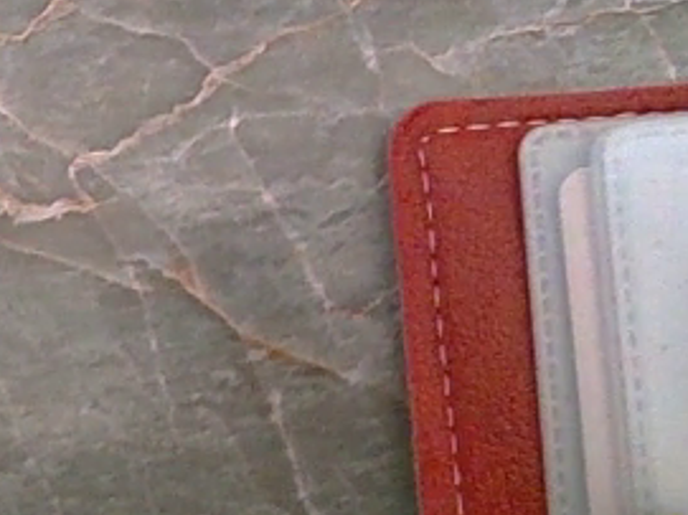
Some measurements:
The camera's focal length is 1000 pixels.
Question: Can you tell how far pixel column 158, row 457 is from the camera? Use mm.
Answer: 107 millimeters

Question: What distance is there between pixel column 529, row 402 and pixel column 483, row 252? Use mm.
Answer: 16 millimeters

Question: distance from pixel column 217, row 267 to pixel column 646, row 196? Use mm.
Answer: 44 millimeters

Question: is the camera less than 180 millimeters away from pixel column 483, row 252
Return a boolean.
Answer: true

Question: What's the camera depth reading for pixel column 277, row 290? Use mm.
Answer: 109 millimeters

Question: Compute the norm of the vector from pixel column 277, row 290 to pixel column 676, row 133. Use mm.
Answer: 43 millimeters

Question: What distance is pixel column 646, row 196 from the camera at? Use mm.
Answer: 107 millimeters

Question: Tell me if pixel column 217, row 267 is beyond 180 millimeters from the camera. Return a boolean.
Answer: false

